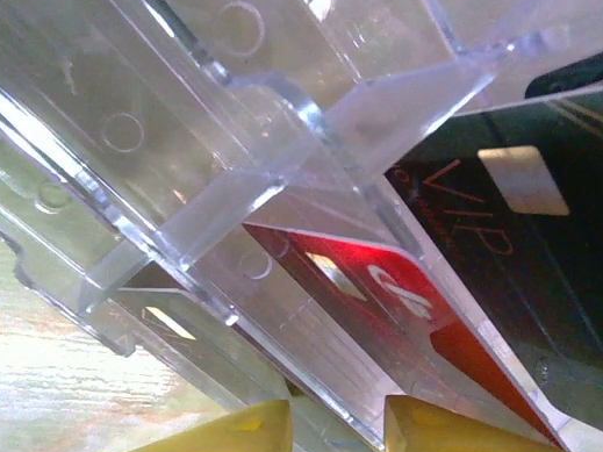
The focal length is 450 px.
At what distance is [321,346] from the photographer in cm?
12.6

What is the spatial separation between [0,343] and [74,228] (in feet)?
0.114

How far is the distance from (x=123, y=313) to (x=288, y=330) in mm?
43

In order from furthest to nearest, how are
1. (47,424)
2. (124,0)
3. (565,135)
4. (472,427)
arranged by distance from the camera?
(47,424)
(124,0)
(472,427)
(565,135)

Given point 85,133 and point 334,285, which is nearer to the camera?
point 334,285

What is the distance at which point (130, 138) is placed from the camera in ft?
0.356

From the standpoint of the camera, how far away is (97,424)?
125mm

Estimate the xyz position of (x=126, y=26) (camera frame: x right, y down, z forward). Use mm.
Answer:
(-38, -43, 102)

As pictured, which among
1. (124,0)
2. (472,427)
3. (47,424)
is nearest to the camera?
(472,427)

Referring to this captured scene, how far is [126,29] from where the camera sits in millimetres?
102

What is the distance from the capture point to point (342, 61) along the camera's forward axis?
0.380 feet

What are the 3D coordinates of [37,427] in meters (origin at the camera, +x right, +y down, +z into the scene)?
(-0.070, 0.053, 0.121)

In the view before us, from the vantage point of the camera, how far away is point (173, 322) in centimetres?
12.2

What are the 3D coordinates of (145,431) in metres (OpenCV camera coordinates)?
(-0.044, 0.059, 0.129)

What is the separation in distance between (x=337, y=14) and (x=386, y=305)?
7.8 centimetres

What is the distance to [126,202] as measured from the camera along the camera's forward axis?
0.112 m

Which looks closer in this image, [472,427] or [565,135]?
[565,135]

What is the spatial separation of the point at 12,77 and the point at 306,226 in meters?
0.075

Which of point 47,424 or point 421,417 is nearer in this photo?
point 421,417

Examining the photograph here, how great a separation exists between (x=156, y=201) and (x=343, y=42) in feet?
0.201

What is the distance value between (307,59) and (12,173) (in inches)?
2.85

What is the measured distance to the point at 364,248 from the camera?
56mm

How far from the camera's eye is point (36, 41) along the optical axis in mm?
98
